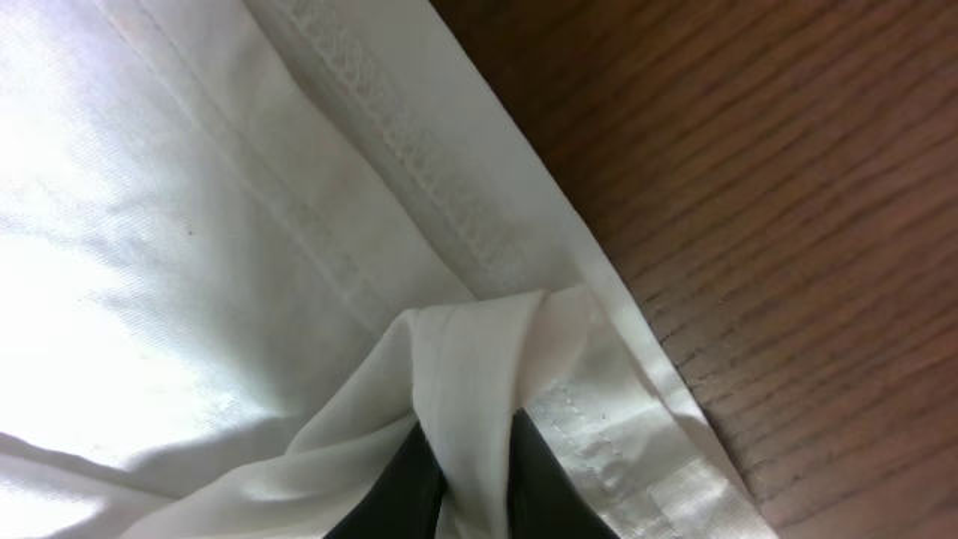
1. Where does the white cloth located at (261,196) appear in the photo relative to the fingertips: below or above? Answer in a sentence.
In the photo, the white cloth located at (261,196) is above the fingertips.
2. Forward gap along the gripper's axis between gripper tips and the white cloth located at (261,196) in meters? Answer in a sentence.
Looking down the gripper's axis, the fingertips are behind the white cloth located at (261,196) by 0.010 m.
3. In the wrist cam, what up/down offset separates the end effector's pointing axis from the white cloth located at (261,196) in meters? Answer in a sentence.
According to the wrist camera, the white cloth located at (261,196) sits relative to the claw's center line at 0.047 m up.
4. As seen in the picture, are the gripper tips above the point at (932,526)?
Yes.
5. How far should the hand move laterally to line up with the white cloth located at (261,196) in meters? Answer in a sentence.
The left/right gap between the gripper fingers and the white cloth located at (261,196) measures 0.037 m left.
